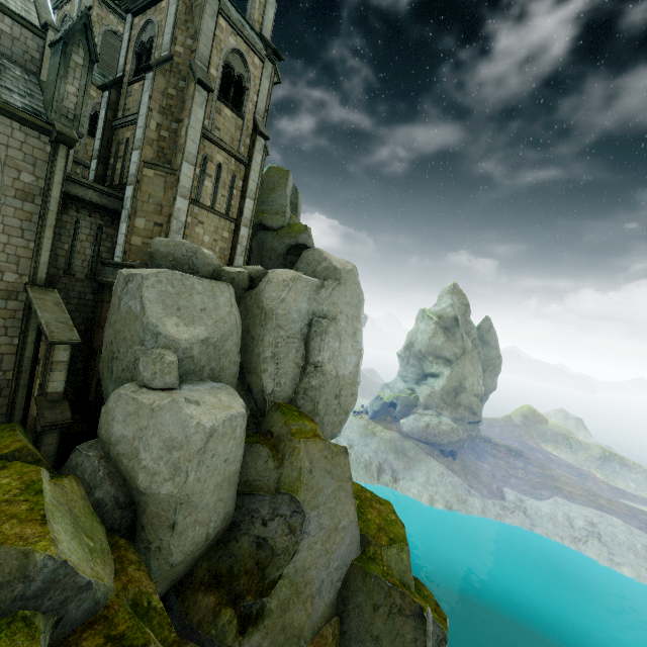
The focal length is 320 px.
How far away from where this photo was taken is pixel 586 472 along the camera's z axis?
193ft

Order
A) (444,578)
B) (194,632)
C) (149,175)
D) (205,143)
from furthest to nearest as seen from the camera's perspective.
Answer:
1. (444,578)
2. (205,143)
3. (149,175)
4. (194,632)

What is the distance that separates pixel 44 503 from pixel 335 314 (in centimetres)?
1368

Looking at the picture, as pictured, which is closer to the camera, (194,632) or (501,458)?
(194,632)

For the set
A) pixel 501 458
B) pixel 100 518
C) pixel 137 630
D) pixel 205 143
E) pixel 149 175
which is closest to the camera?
pixel 137 630

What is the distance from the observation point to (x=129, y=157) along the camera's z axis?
16.4m

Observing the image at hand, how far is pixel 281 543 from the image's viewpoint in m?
12.5

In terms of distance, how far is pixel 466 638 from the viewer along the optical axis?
32.3m

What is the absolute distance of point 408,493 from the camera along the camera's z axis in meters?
44.3

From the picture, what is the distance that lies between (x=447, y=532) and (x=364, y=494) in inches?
1172

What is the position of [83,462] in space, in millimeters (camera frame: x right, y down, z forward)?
(-7868, 4555, 10602)

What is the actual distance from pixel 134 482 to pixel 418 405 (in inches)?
1999

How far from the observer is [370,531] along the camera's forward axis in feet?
49.6

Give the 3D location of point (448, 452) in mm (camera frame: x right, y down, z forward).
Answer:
(19188, 19810, 49719)

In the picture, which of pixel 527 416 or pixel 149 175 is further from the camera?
pixel 527 416

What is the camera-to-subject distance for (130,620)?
7.57 metres

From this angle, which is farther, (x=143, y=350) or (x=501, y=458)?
(x=501, y=458)

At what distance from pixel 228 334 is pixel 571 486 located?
58.7 m

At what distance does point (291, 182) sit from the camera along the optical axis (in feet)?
78.4

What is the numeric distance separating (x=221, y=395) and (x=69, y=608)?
6420mm

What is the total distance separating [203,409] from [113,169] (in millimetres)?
14624

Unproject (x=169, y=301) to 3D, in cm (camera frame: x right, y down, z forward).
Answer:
(-614, -87, 1288)

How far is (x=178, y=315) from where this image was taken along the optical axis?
42.1 ft
